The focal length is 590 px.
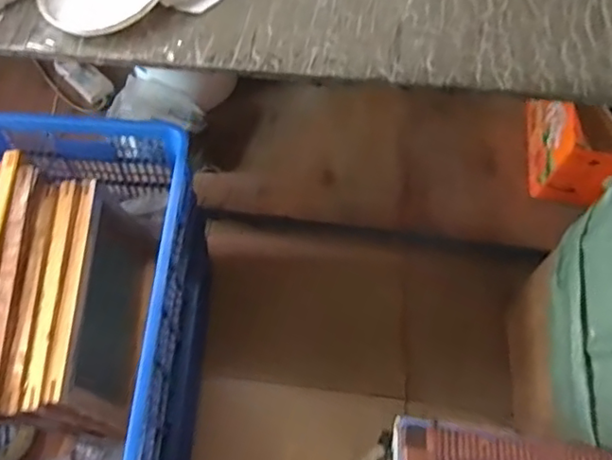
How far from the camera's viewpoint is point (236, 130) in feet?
4.717

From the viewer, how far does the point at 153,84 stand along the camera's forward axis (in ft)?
4.496

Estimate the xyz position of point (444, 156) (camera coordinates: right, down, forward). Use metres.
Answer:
(0.324, -0.182, 1.479)

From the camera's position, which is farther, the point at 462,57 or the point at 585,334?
the point at 585,334

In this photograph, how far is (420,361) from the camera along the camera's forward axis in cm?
141.2

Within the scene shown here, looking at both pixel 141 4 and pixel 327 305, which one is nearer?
pixel 141 4

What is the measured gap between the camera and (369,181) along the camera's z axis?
4.525 ft

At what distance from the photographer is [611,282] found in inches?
39.37

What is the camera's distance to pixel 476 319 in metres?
1.389

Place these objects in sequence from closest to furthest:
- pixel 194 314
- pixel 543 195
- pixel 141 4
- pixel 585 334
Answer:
pixel 141 4 < pixel 585 334 < pixel 194 314 < pixel 543 195

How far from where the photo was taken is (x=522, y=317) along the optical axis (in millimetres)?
1322

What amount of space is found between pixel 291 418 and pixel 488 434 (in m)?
0.679

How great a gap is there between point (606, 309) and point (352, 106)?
0.681m

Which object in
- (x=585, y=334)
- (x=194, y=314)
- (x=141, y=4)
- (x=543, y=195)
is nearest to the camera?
(x=141, y=4)

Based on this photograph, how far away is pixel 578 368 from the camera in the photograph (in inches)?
40.40

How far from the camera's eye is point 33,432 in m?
1.006

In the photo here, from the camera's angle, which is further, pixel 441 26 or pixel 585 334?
pixel 585 334

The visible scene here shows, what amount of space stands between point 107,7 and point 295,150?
666 mm

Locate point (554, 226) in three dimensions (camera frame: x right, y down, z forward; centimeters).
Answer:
(51.4, -1.4, 134.5)

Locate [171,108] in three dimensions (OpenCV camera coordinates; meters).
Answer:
(-0.316, -0.286, 1.341)

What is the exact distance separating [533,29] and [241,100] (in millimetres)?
775

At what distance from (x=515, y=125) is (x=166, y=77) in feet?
2.780

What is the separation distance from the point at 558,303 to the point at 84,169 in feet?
2.903
